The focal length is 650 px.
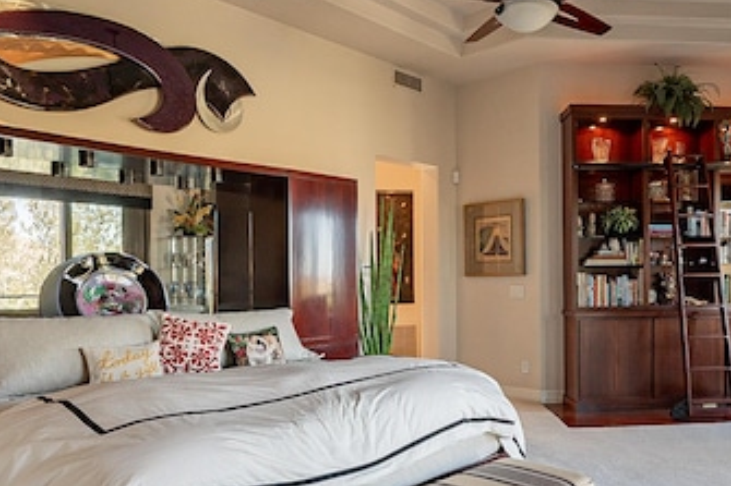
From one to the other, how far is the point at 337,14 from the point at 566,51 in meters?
2.05

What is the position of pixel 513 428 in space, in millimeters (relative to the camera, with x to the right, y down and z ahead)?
(737, 919, 3055)

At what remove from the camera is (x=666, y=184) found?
5.50 meters

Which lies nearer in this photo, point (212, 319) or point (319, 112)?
point (212, 319)

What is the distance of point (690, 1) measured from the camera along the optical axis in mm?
5216

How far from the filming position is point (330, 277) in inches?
199

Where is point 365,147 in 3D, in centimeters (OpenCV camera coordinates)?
(4, -84, 590)

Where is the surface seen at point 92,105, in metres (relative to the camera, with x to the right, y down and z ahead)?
(-1.61, -0.81, 4.30)

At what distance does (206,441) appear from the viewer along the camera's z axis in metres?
2.06

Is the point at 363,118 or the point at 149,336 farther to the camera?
the point at 363,118

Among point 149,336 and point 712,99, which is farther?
point 712,99

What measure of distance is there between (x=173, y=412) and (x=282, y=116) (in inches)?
131

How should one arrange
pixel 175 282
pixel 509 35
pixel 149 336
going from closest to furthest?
pixel 149 336 → pixel 175 282 → pixel 509 35

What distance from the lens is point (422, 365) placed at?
332cm

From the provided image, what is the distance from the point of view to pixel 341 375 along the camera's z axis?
116 inches

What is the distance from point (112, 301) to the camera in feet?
13.2

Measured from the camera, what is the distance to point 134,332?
356 centimetres

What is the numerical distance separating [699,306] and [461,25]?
10.7 feet

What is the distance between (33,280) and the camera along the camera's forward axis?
154 inches

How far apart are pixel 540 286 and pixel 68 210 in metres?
3.82

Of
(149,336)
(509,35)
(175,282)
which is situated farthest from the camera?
(509,35)

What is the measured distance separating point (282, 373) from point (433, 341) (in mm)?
3665

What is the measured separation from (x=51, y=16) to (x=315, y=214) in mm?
1976
